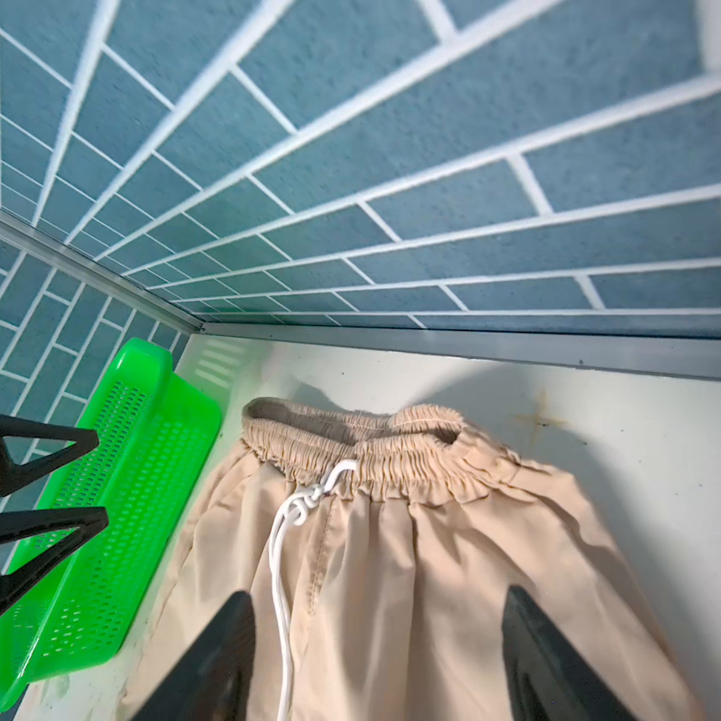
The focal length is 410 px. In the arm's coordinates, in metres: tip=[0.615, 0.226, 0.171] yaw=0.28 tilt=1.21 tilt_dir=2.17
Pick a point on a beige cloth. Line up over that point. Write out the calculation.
Beige cloth: at (450, 521)
Where the gripper would land: (574, 643)
Gap right in the image ≈ -0.037 m
Gap up in the image ≈ 0.051 m
Image right, in the arm's axes = (cos(yaw), sin(yaw)) = (cos(0.28), sin(0.28)) = (0.961, 0.276)
Image up, in the arm's axes = (-sin(yaw), cos(yaw)) = (-0.276, 0.961)
Move = gap right × image right + gap up × image up = -0.037 × (0.961, 0.276) + 0.051 × (-0.276, 0.961) = (-0.050, 0.039) m
Target = tip + move = (0.615, 0.226) + (-0.050, 0.039) = (0.565, 0.265) m
Distance to move = √((-0.050)² + 0.039²) = 0.063 m
Lined up already (within 0.02 m)? 0.063 ≥ 0.02, so no
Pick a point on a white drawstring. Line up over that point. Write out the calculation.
White drawstring: at (306, 497)
Where the gripper would land: (574, 643)
Gap right in the image ≈ -0.129 m
Gap up in the image ≈ 0.080 m
Image right, in the arm's axes = (cos(yaw), sin(yaw)) = (cos(0.28), sin(0.28)) = (0.961, 0.276)
Image up, in the arm's axes = (-sin(yaw), cos(yaw)) = (-0.276, 0.961)
Move = gap right × image right + gap up × image up = -0.129 × (0.961, 0.276) + 0.080 × (-0.276, 0.961) = (-0.146, 0.041) m
Target = tip + move = (0.615, 0.226) + (-0.146, 0.041) = (0.469, 0.267) m
Distance to move = √((-0.146)² + 0.041²) = 0.152 m
Lined up already (within 0.02 m)? 0.152 ≥ 0.02, so no
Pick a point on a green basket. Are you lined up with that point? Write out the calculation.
Green basket: at (154, 419)
Where the gripper would land: (574, 643)
Gap right in the image ≈ -0.342 m
Gap up in the image ≈ 0.201 m
Image right, in the arm's axes = (cos(yaw), sin(yaw)) = (cos(0.28), sin(0.28)) = (0.961, 0.276)
Image up, in the arm's axes = (-sin(yaw), cos(yaw)) = (-0.276, 0.961)
Move = gap right × image right + gap up × image up = -0.342 × (0.961, 0.276) + 0.201 × (-0.276, 0.961) = (-0.384, 0.099) m
Target = tip + move = (0.615, 0.226) + (-0.384, 0.099) = (0.231, 0.325) m
Distance to move = √((-0.384)² + 0.099²) = 0.397 m
Lined up (within 0.02 m)? 0.397 ≥ 0.02, so no
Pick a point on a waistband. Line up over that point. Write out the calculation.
Waistband: at (430, 459)
Where the gripper would land: (574, 643)
Gap right in the image ≈ -0.040 m
Gap up in the image ≈ 0.082 m
Image right, in the arm's axes = (cos(yaw), sin(yaw)) = (cos(0.28), sin(0.28)) = (0.961, 0.276)
Image up, in the arm's axes = (-sin(yaw), cos(yaw)) = (-0.276, 0.961)
Move = gap right × image right + gap up × image up = -0.040 × (0.961, 0.276) + 0.082 × (-0.276, 0.961) = (-0.061, 0.068) m
Target = tip + move = (0.615, 0.226) + (-0.061, 0.068) = (0.554, 0.294) m
Distance to move = √((-0.061)² + 0.068²) = 0.091 m
Lined up already (within 0.02 m)? 0.091 ≥ 0.02, so no
